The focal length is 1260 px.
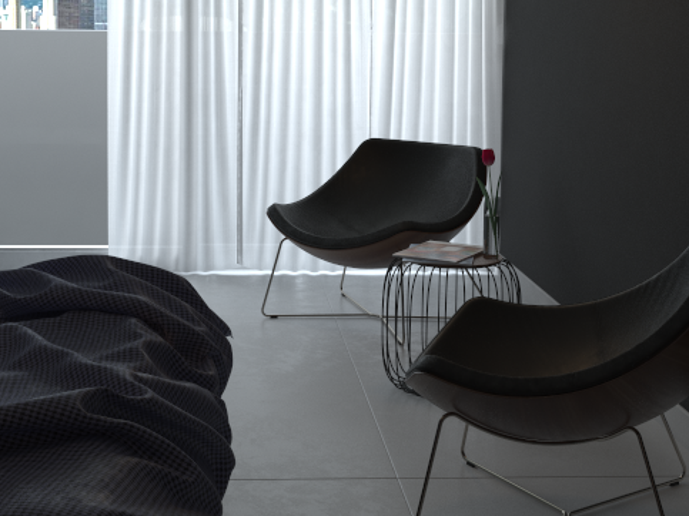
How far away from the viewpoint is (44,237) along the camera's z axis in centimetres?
596

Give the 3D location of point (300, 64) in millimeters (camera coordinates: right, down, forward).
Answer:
(-204, -895, 5787)

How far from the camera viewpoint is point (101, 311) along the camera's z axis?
2.67 meters

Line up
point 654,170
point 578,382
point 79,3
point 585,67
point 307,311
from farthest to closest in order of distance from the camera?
point 79,3 → point 307,311 → point 585,67 → point 654,170 → point 578,382

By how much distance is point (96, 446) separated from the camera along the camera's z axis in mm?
2003

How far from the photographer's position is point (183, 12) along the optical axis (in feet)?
18.8

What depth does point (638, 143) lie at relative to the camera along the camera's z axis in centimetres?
405

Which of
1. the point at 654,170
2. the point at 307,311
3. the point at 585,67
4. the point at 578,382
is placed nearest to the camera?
the point at 578,382

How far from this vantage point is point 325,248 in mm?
4776

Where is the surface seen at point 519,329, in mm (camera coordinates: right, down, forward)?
(460, 185, 3386)

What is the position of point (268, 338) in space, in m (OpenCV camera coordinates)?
(-0.29, 0.30, 4.79)

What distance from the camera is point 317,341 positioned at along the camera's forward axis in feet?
15.6

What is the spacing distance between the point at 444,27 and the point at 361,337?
174 centimetres

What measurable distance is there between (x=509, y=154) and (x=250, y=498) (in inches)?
117

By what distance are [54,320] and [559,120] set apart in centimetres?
284

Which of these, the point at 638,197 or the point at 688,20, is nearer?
the point at 688,20

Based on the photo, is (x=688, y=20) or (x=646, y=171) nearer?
(x=688, y=20)

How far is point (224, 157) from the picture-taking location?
5.84m

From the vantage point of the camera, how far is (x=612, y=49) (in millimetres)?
4281

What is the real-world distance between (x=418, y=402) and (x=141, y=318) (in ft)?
5.31

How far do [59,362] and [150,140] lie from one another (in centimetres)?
355

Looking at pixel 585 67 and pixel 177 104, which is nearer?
pixel 585 67

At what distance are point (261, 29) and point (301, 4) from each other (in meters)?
0.22
